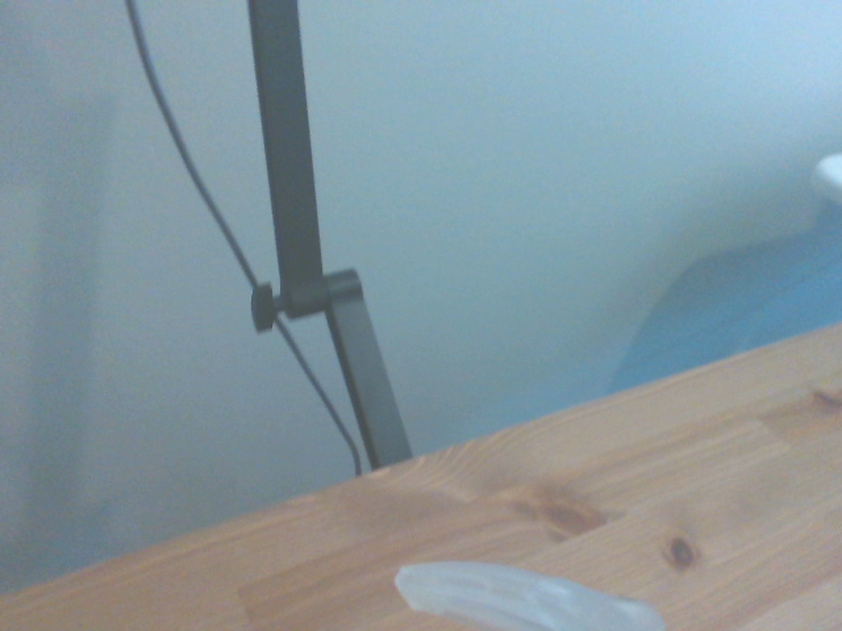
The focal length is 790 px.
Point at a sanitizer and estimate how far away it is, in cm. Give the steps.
Position in the image: (526, 604)
Opposite edges: (399, 589), (654, 610)
Span in the image = sqrt((654 - 399)**2 + (610 - 589)**2) = 256 px
Physical span ~ 12.5 cm
Depth = focal length * physical span / span in the image = 790 * 12.5 / 256 = 38.6 cm
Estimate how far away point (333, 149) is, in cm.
65.0
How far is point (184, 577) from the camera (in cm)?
38.3
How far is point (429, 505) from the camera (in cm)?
43.0
